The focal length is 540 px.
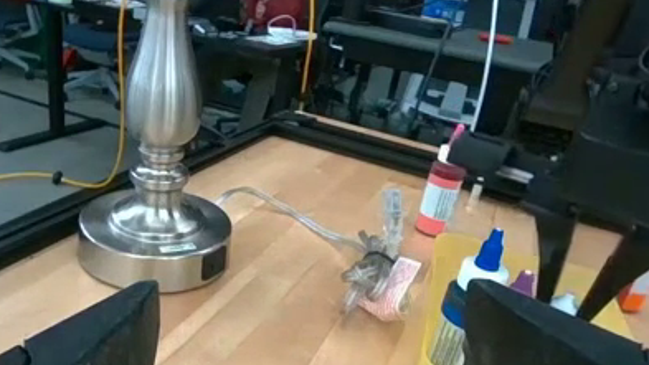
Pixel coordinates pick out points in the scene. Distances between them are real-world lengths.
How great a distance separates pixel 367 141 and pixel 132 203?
47.4 centimetres

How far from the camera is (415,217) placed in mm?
633

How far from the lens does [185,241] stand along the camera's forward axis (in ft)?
1.332

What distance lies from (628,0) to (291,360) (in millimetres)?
280

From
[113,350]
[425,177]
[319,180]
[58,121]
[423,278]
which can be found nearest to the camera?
[113,350]

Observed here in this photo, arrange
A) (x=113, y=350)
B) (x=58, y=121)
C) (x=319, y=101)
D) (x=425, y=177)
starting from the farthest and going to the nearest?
1. (x=58, y=121)
2. (x=319, y=101)
3. (x=425, y=177)
4. (x=113, y=350)

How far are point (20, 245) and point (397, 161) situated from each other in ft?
1.710

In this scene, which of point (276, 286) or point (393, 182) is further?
point (393, 182)

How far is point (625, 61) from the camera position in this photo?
0.300m

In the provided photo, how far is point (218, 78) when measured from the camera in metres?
1.516

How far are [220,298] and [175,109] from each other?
145 millimetres

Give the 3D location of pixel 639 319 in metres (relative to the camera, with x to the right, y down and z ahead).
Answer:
(0.286, 0.126, 0.510)

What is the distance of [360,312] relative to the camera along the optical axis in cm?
42.3

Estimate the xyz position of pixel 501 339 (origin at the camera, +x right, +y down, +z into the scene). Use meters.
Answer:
(0.030, 0.027, 0.095)

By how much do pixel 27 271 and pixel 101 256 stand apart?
2.42 inches

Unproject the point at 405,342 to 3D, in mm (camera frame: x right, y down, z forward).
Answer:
(59, 119, 397)

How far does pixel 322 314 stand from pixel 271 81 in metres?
1.068

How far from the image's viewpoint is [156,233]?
1.320ft

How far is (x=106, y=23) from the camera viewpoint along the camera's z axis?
196.8cm

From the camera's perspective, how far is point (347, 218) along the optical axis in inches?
23.22

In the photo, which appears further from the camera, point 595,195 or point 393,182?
point 393,182

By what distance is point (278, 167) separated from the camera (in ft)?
2.284
